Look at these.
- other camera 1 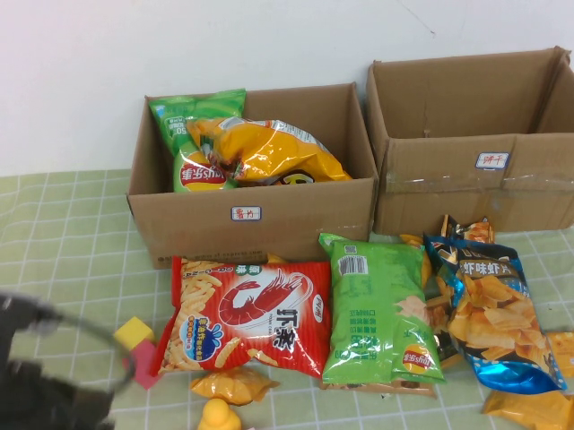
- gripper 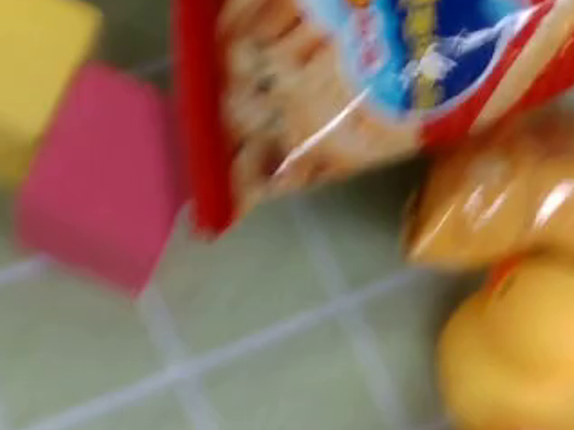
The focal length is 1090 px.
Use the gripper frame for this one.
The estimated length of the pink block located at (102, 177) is 1.9 in.
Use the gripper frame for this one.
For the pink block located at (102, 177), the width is 1.4 in.
